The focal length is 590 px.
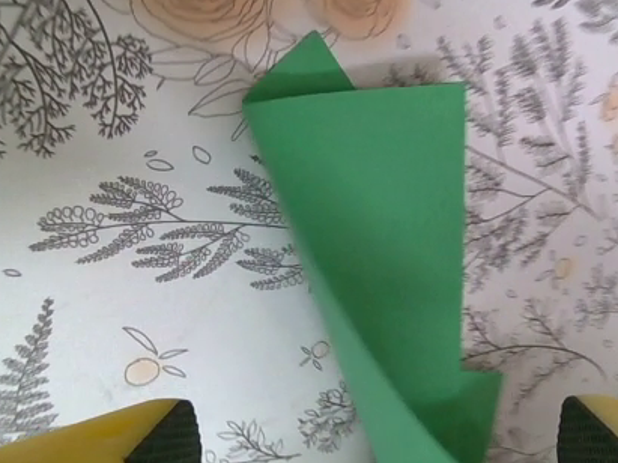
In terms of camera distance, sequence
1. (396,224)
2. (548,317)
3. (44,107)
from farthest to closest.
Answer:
(548,317)
(396,224)
(44,107)

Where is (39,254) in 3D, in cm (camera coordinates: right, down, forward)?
(-6.0, 0.5, 13.8)

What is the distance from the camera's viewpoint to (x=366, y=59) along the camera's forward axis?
0.161 m

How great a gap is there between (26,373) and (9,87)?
6.5cm

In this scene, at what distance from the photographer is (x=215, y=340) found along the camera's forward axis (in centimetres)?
16.4

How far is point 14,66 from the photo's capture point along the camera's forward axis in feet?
0.409

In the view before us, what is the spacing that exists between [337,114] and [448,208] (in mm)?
50

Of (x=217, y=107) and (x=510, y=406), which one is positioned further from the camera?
(x=510, y=406)

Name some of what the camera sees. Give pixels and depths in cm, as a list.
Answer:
- paper (369, 253): 17.2 cm

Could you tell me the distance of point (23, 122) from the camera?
0.422ft

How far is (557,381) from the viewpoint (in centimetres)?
24.5

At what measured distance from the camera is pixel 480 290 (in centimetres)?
20.7

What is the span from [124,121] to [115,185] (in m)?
0.015

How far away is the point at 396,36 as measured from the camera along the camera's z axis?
6.41 inches

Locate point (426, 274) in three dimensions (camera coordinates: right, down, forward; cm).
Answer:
(3.7, 1.4, 18.3)

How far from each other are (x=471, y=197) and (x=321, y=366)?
74 millimetres

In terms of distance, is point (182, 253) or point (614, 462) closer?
point (614, 462)

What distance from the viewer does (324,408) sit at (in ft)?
0.620
